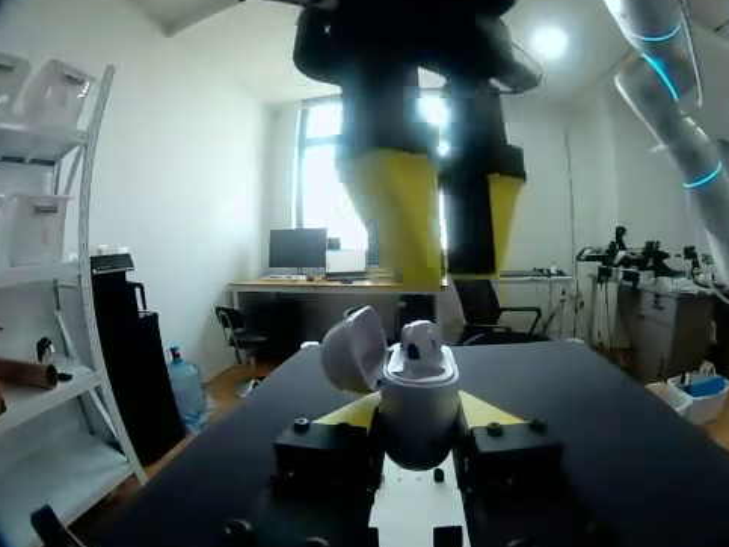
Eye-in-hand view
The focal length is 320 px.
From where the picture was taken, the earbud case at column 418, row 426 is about 93 mm away.
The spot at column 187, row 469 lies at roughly 278 mm from the camera.
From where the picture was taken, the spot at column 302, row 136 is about 3216 mm away.
